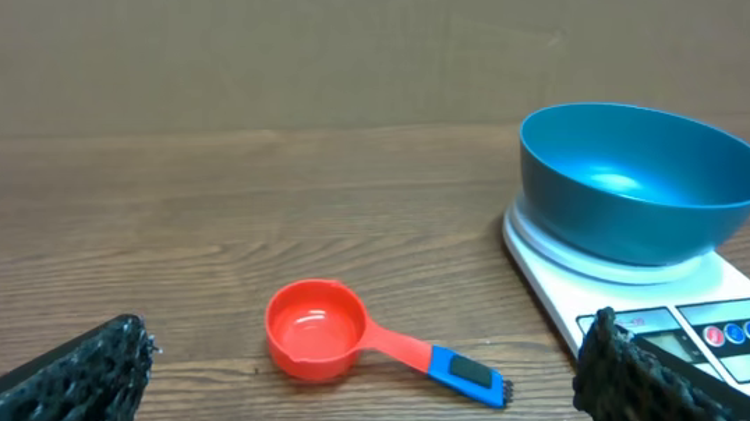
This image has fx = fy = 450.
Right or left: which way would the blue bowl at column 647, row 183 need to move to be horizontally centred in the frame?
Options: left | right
left

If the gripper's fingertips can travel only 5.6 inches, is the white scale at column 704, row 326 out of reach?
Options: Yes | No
Yes

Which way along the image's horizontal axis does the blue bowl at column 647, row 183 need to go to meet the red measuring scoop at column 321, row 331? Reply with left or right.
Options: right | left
left

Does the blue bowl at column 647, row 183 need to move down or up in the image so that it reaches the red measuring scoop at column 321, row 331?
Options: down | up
down

